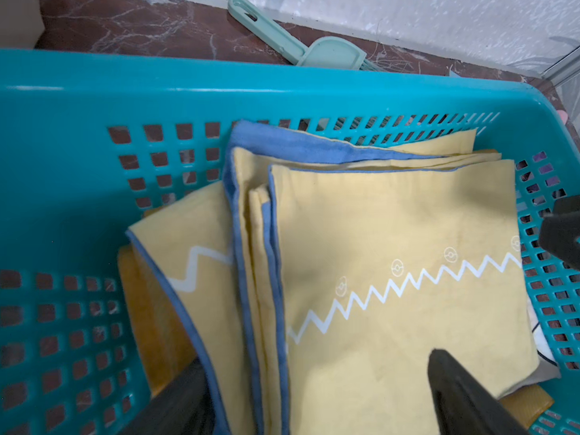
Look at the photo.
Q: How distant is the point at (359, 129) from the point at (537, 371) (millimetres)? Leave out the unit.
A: 241
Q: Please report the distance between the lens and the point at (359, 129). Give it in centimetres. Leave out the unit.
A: 14.5
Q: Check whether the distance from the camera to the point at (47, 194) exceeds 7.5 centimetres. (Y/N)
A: Y
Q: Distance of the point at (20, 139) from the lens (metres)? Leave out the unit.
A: 0.088
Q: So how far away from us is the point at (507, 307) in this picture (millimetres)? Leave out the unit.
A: 183
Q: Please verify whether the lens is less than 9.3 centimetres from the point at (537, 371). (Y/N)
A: N
